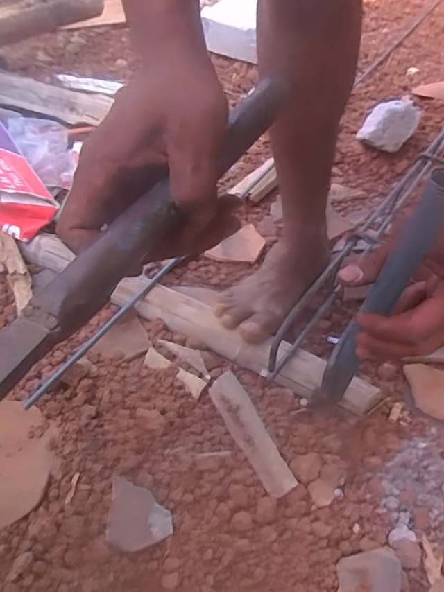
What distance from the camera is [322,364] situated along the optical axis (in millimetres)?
534

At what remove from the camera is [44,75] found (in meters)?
1.052

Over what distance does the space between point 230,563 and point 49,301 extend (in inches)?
12.99

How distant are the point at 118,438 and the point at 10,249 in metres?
0.303

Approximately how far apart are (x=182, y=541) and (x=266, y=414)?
0.159 meters

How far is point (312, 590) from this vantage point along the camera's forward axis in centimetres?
41.6

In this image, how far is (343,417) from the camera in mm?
534

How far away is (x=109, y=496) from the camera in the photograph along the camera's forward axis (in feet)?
1.491

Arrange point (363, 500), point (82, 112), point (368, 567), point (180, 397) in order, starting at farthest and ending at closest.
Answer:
point (82, 112) > point (180, 397) > point (363, 500) > point (368, 567)

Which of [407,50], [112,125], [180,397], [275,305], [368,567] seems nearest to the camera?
[112,125]

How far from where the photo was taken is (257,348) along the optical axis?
0.548 metres

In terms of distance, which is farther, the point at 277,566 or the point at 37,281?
the point at 37,281

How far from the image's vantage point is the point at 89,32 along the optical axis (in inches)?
46.29

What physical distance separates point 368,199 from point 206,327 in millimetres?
427

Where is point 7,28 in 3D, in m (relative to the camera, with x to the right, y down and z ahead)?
(-0.436, -0.546, 0.956)

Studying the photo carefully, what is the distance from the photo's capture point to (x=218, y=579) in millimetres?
420

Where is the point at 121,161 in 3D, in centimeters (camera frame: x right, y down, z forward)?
(-5.2, -6.9, 24.1)

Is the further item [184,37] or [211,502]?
[211,502]

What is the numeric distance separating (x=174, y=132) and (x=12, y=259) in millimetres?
454

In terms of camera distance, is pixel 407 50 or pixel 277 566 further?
pixel 407 50

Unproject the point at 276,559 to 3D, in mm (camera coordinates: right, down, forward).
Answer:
(50, 241, 431)

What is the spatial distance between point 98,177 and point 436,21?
1458 mm

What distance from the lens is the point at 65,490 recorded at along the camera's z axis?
45.2 centimetres
